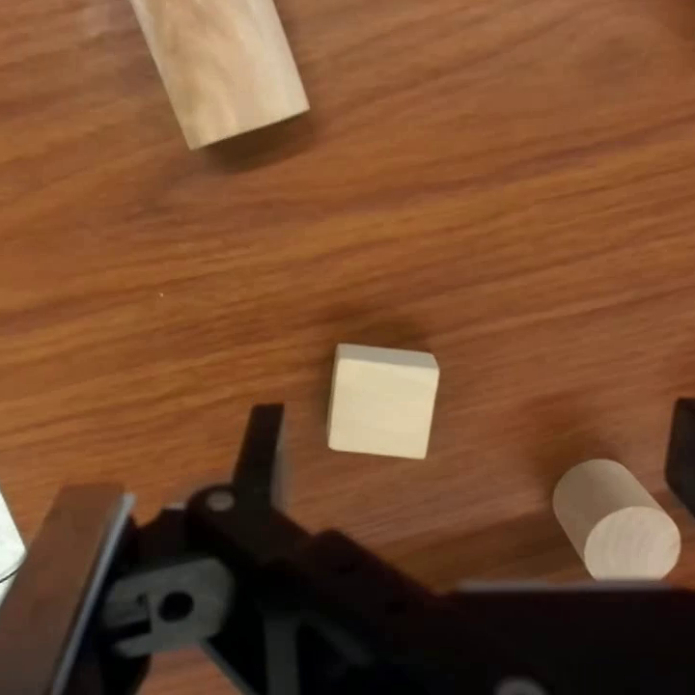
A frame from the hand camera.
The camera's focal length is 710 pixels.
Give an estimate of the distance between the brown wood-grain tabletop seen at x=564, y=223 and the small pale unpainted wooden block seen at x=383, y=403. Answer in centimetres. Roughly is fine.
8 centimetres
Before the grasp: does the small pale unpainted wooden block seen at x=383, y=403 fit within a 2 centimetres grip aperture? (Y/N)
N
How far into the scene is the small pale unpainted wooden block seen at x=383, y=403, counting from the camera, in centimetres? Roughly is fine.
21 centimetres
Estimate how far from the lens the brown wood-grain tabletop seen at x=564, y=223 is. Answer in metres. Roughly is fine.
0.21 metres
